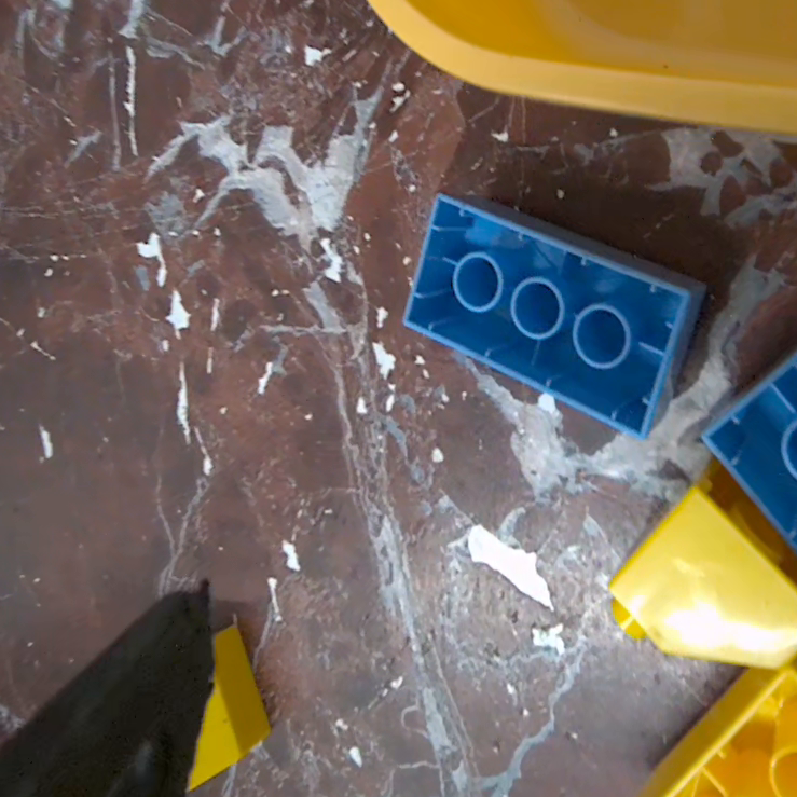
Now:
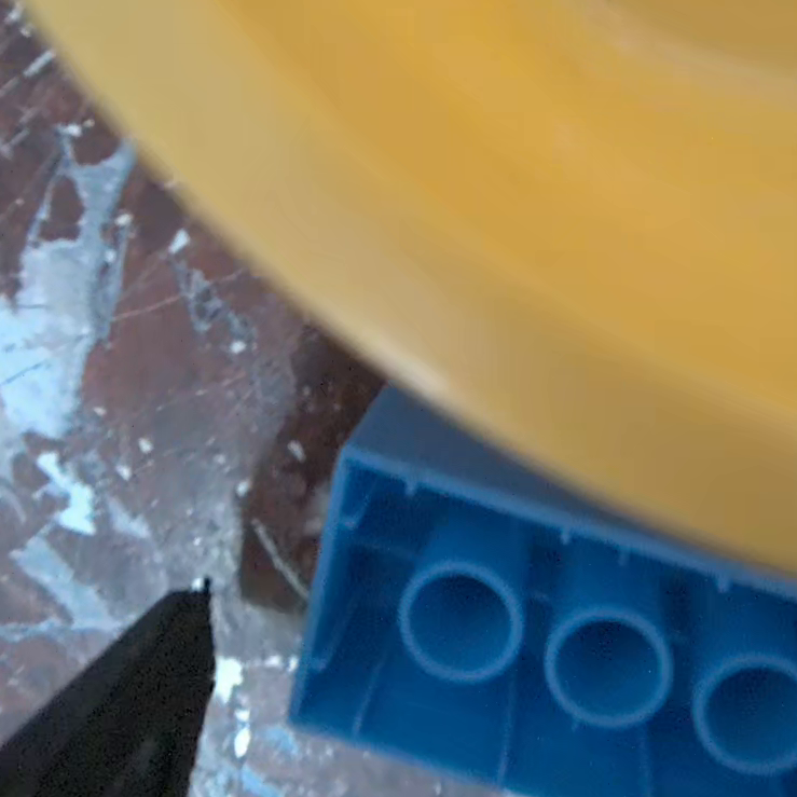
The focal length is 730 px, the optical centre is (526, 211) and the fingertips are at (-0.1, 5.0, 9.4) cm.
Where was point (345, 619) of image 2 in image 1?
[433, 286]
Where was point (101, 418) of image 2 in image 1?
[350, 222]
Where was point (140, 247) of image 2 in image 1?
[377, 139]
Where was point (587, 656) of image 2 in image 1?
[528, 301]
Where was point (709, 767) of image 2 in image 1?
[580, 367]
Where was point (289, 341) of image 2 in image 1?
[434, 185]
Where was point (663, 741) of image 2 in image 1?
[561, 354]
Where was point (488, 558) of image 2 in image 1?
[491, 251]
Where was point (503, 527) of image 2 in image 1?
[497, 235]
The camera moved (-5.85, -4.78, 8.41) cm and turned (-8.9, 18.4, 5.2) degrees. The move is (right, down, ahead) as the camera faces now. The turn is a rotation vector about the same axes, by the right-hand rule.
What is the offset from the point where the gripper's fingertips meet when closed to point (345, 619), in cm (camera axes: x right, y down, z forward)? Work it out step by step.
In image 1: (433, 286)
Lens distortion: small
Without the rotation = (433, 286) rotated by (8.9, -18.4, -5.2) degrees = (179, 194)
Shift in y = 194 - 619 = -425 px
Pixels from centre = 194 - 211 = -17 px
Depth = (focal length * move down - pixels from centre * move ahead) / shift = (730 * (-4.78) - (-17) * 8.41) / (-425) = (-3489.4 - (-142.97)) / (-425) = -3346.43 / (-425) = 7.9 cm
Right of the camera: about -1.9 cm
Down from the camera: about 4.1 cm
From the fingertips = (right, down, depth) - fingertips = (-1.9, 4.1, 7.9) - (-0.1, 5.0, 9.4) = (-1.8, -0.9, -1.5) cm
Between the fingers? maybe
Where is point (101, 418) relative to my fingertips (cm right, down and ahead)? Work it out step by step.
In image 1: (350, 222)
Lens distortion: small
Without the rotation = (350, 222) rotated by (8.9, -18.4, -5.2) degrees = (64, 131)
Shift in y = 131 - 418 = -287 px
Pixels from centre = 131 - 211 = -80 px
Depth = (focal length * move down - pixels from centre * move ahead) / shift = (730 * (-4.78) - (-80) * 8.41) / (-287) = (-3489.4 - (-672.8)) / (-287) = -2816.6 / (-287) = 9.8 cm
Right of the camera: about -5.7 cm
Down from the camera: about 2.6 cm
From the fingertips = (right, down, depth) - fingertips = (-5.7, 2.6, 9.8) - (-0.1, 5.0, 9.4) = (-5.6, -2.4, 0.4) cm
Between the fingers? no
